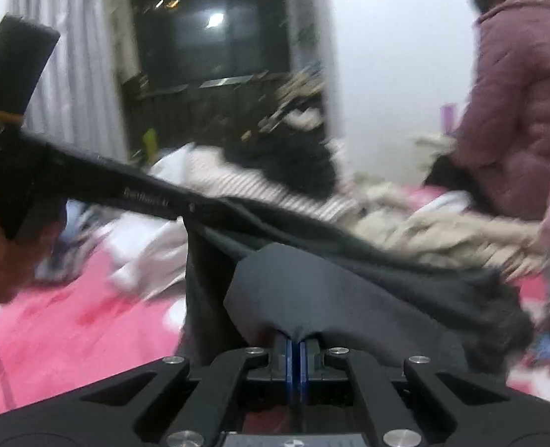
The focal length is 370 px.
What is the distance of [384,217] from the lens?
66.3 cm

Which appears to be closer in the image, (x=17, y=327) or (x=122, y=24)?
(x=17, y=327)

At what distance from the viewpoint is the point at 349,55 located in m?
1.781

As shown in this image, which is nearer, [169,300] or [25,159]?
[25,159]

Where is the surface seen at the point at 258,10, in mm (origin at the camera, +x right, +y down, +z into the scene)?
(-170, -1973, 3029)

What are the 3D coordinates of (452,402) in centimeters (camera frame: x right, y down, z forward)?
(3.5, 3.5, 6.1)

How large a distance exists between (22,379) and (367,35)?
1994 mm

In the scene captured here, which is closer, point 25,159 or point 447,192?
point 25,159

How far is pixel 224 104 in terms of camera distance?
3.235 metres

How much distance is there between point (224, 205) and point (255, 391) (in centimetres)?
11.9

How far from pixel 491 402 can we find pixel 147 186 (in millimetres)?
164

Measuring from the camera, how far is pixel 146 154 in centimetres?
224.7

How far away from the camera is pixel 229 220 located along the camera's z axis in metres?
0.192

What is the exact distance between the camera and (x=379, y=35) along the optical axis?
174.0cm

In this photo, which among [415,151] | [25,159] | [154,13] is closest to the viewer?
[25,159]

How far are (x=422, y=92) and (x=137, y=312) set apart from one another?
183.4 centimetres

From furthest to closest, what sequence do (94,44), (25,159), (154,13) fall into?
(154,13) → (94,44) → (25,159)

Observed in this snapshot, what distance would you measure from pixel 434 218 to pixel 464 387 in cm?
54.4

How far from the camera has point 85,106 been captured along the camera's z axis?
5.155 feet

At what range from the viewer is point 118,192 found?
0.552 ft

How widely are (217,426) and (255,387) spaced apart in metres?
0.028

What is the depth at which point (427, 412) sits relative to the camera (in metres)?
0.067

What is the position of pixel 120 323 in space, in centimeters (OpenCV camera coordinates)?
(-23.2, 14.6, 50.7)
